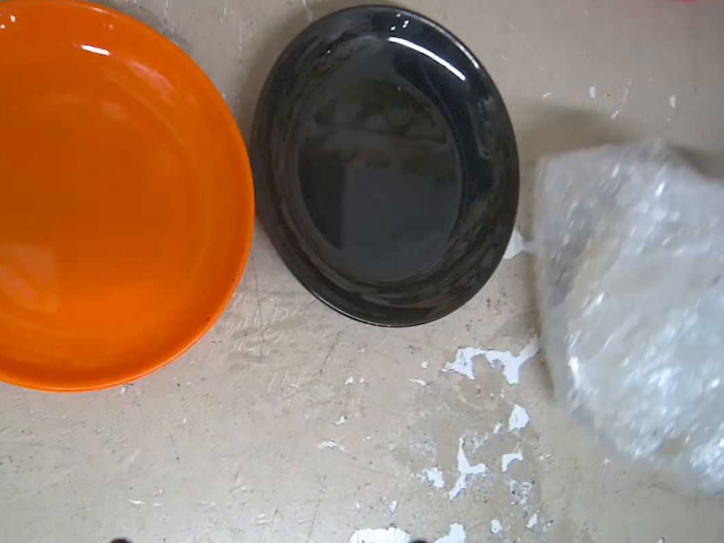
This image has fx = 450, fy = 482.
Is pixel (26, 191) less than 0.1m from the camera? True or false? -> False
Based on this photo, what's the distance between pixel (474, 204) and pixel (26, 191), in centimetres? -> 22.3cm
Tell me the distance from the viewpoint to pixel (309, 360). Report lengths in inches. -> 9.0in
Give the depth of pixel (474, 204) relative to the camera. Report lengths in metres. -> 0.271m
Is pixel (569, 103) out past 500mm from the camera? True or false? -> False
